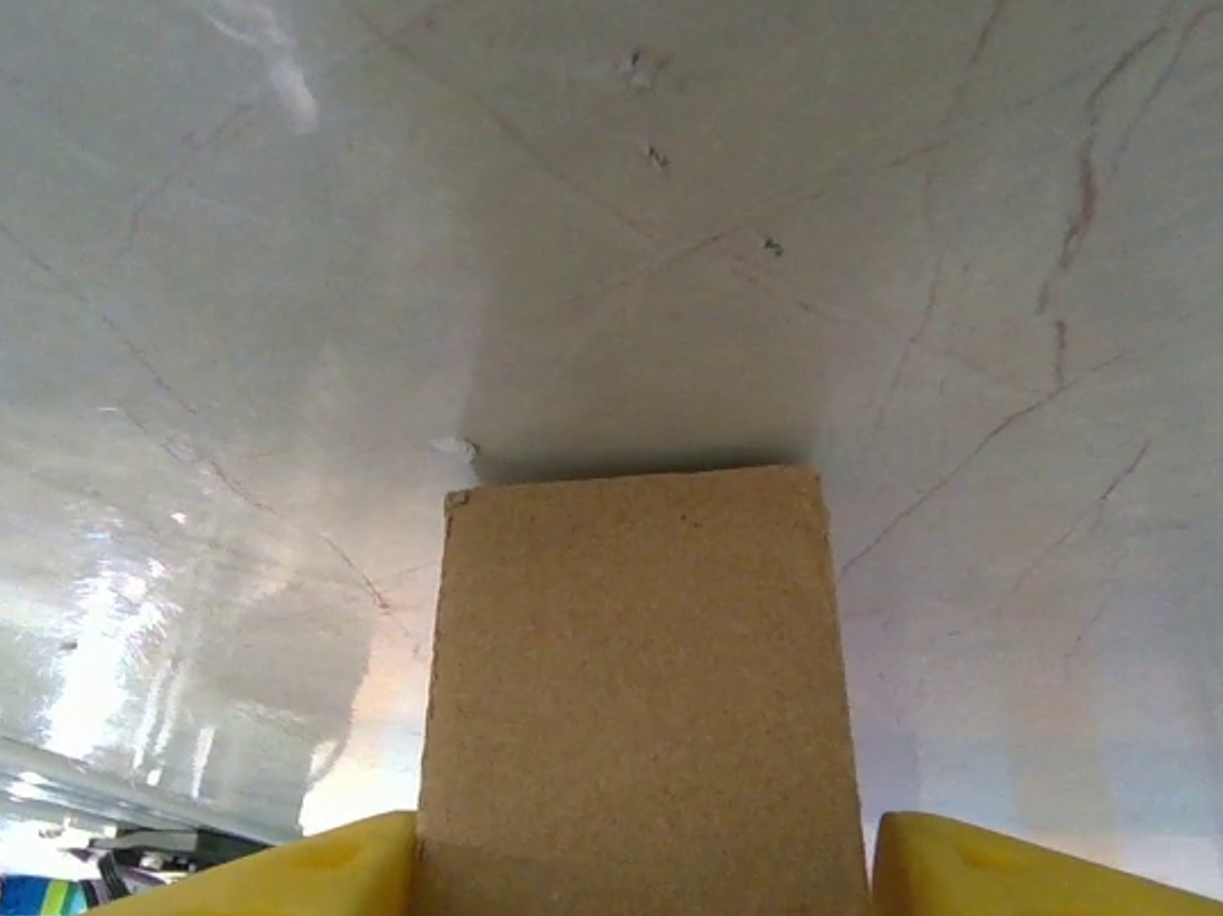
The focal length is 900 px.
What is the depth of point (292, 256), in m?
0.07
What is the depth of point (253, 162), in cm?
6.2
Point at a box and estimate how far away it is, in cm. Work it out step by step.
Pixel: (641, 871)
Endpoints: (424, 765), (852, 765)
Apparent span = 852 - 424 = 428 px
True span ≈ 4.0 cm
Distance from the camera = focal length * true span / apparent span = 900 * 4.0 / 428 = 8.4 cm
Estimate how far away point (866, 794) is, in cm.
27.5
